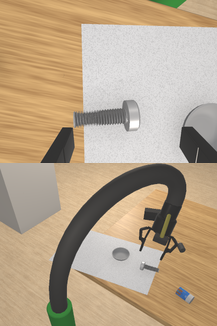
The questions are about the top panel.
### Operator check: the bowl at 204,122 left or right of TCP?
right

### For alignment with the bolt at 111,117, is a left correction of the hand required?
yes

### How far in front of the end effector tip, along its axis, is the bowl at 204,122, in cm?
10.4

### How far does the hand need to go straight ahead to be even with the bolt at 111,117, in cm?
6.6

